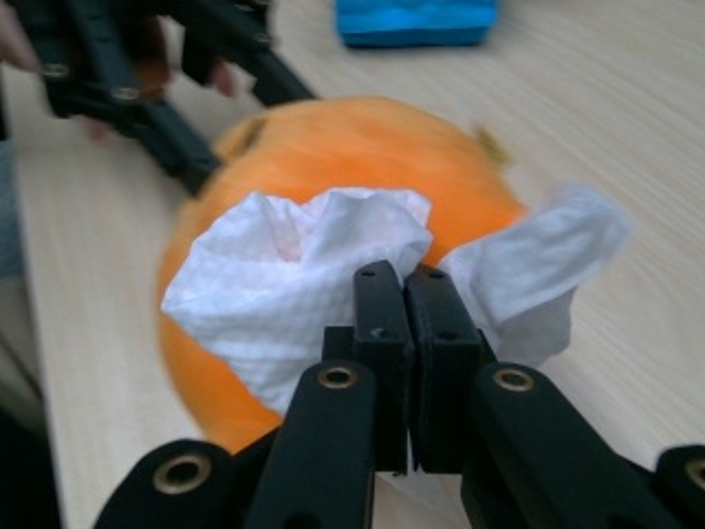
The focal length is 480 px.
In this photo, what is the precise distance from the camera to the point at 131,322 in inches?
8.73

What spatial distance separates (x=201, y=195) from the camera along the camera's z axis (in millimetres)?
165

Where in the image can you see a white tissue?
(289, 289)

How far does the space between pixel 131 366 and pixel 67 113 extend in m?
0.106

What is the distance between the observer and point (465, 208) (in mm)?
125

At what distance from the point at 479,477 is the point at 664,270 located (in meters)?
0.199

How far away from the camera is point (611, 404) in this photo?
183 mm

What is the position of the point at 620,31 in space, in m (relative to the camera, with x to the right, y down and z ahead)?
(0.193, -0.168, 0.344)

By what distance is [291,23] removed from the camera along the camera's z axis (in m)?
0.390

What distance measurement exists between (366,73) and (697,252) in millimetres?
228

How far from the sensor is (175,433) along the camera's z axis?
7.43 inches

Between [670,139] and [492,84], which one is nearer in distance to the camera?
[670,139]

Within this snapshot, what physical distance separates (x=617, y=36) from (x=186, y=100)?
310mm

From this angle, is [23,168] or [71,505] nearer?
[71,505]

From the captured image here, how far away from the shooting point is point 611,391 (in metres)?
0.187

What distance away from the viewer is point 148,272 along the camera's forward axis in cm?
24.0

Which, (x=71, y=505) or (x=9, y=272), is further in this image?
(x=9, y=272)

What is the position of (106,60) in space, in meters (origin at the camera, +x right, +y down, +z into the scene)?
(-0.088, -0.073, 0.171)
